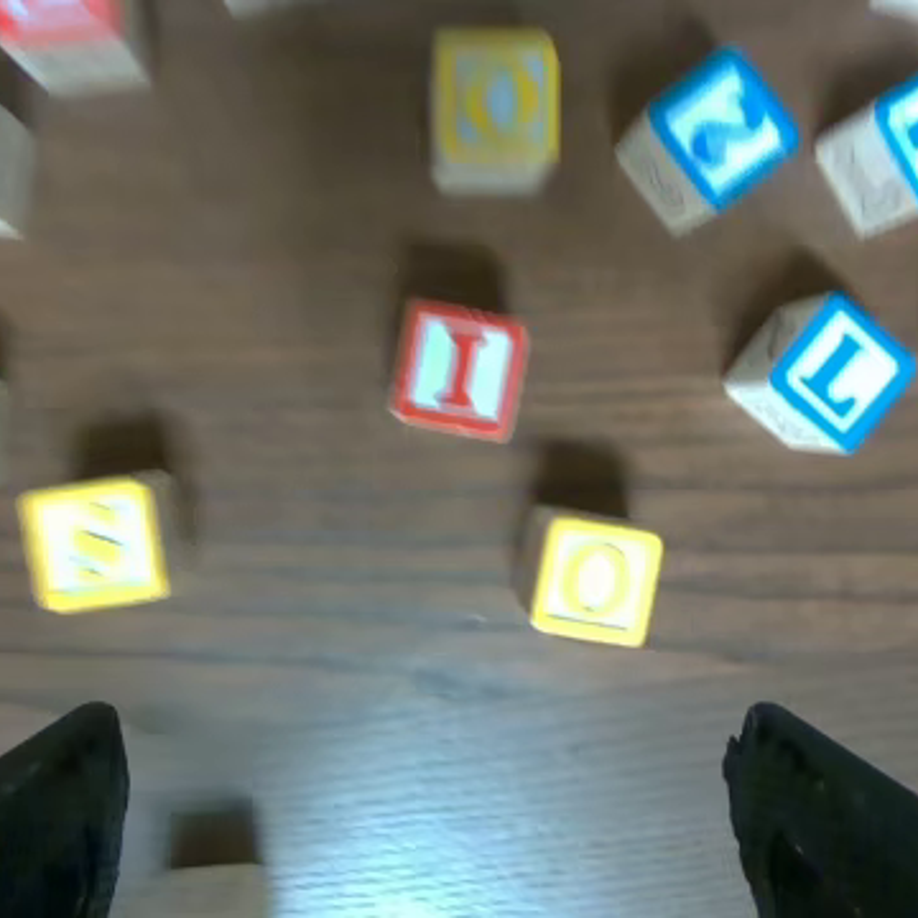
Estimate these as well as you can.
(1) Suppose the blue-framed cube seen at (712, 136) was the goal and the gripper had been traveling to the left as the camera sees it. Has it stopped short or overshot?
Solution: overshot
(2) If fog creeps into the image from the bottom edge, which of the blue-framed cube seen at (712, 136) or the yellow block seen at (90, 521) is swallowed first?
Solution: the yellow block
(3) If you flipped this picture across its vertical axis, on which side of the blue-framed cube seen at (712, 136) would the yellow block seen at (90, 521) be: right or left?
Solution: right
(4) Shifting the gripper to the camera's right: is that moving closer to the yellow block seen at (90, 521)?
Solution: no
